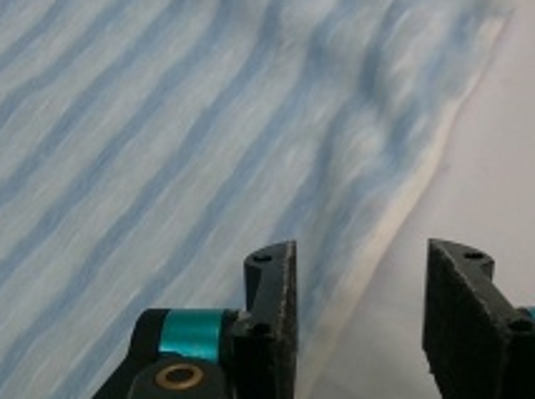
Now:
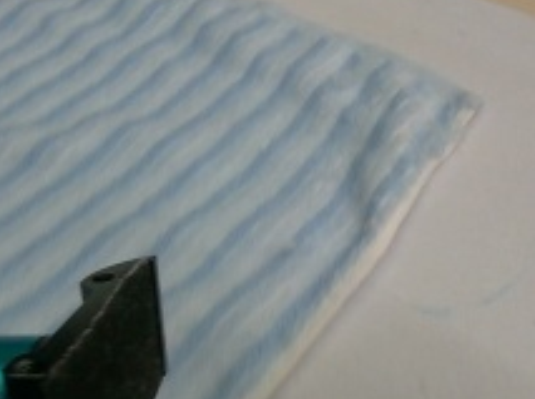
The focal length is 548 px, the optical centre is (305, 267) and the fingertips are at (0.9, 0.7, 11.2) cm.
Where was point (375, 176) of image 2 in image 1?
[373, 135]
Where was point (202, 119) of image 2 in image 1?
[119, 69]
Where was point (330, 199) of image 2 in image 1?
[308, 175]
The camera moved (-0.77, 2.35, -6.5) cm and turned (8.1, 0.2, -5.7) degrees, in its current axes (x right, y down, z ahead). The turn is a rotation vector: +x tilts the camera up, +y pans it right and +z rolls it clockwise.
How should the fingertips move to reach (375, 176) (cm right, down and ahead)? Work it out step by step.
Match in image 1: (373, 135)
Lens distortion: small
Without the rotation = (373, 135) rotated by (-8.1, -0.2, 5.7) degrees = (378, 222)
Disparity in y = 222 - 176 = 46 px
Pixels from centre = 222 - 267 = -45 px
Depth = (focal length × move down - pixels from centre × move ahead) / disparity = (548 × 2.35 - (-45) × (-6.5)) / 46 = (1287.8 - 292.5) / 46 = 995.3 / 46 = 21.6 cm
Right of the camera = (x - centre x) × depth / focal length = (375 - 305) × 21.6 / 548 = 2.8 cm
Down from the camera = (y - centre y) × depth / focal length = (176 - 267) × 21.6 / 548 = -3.6 cm
From the fingertips = (right, down, depth) - fingertips = (2.8, -3.6, 21.6) - (0.9, 0.7, 11.2) = (1.9, -4.3, 10.4) cm
If I closed now, would that point be between the fingertips? no
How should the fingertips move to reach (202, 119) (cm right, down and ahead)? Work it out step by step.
Match in image 1: (119, 69)
Lens distortion: small
Without the rotation = (119, 69) rotated by (-8.1, -0.2, 5.7) degrees = (141, 136)
Disparity in x = 141 - 202 = -61 px
Pixels from centre = 141 - 305 = -164 px
Depth = (focal length × move right - pixels from centre × move ahead) / disparity = (548 × (-0.77) - (-164) × (-6.5)) / (-61) = (-421.96 - 1066) / (-61) = -1487.96 / (-61) = 24.4 cm
Right of the camera = (x - centre x) × depth / focal length = (202 - 305) × 24.4 / 548 = -4.6 cm
Down from the camera = (y - centre y) × depth / focal length = (119 - 267) × 24.4 / 548 = -6.6 cm
From the fingertips = (right, down, depth) - fingertips = (-4.6, -6.6, 24.4) - (0.9, 0.7, 11.2) = (-5.5, -7.3, 13.2) cm
If I closed now, would that point be between the fingertips? no
